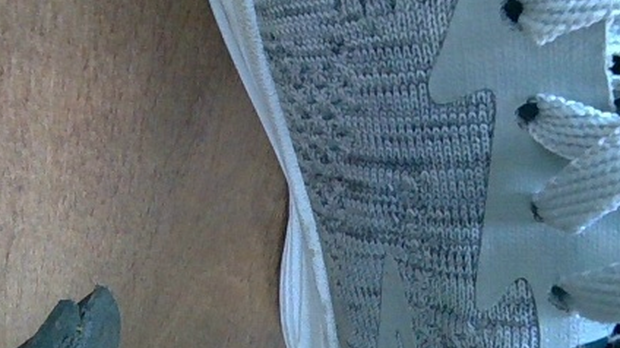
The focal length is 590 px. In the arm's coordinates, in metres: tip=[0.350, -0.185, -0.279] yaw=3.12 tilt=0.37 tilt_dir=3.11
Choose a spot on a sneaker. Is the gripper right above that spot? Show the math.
Sneaker: at (417, 120)
Spot straight below the gripper: (309, 249)
Error right in the image ≈ 0.008 m
Error up in the image ≈ 0.035 m
Image right, in the arm's axes = (cos(yaw), sin(yaw)) = (cos(3.12), sin(3.12)) = (-1.000, 0.022)
Image up, in the arm's axes = (-sin(yaw), cos(yaw)) = (-0.022, -1.000)
Move = error right × image right + error up × image up = 0.008 × (-1.000, 0.022) + 0.035 × (-0.022, -1.000) = (-0.009, -0.035) m
Target = tip + move = (0.350, -0.185) + (-0.009, -0.035) = (0.341, -0.220) m
Length of the move = √((-0.009)² + (-0.035)²) = 0.036 m
Lined up (within 0.02 m)? 0.036 ≥ 0.02, so no
